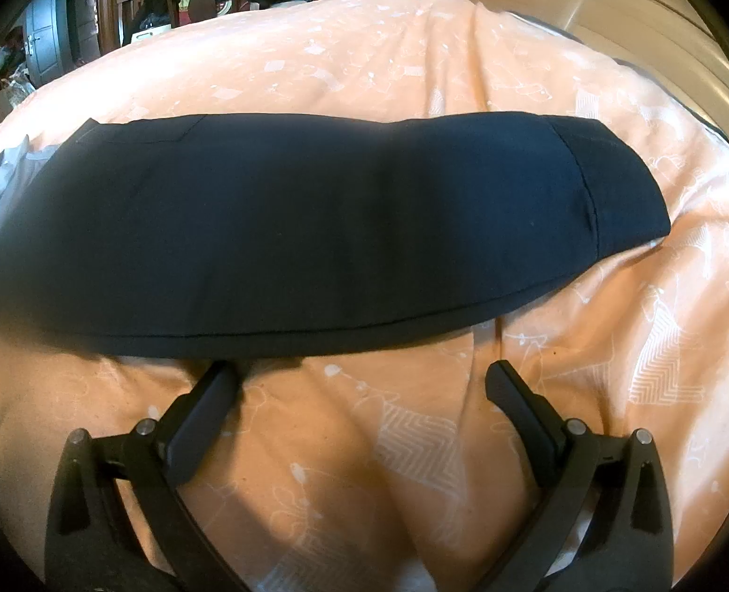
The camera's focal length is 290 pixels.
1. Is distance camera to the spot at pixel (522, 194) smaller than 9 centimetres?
no
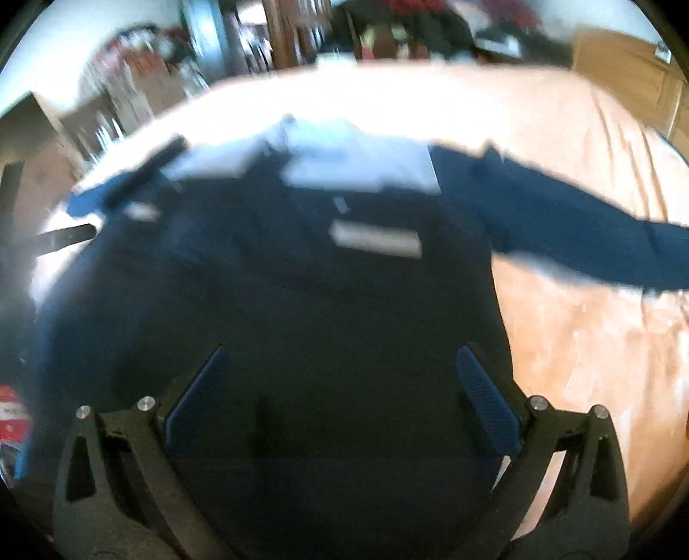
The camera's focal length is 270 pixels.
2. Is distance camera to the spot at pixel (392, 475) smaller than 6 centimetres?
no
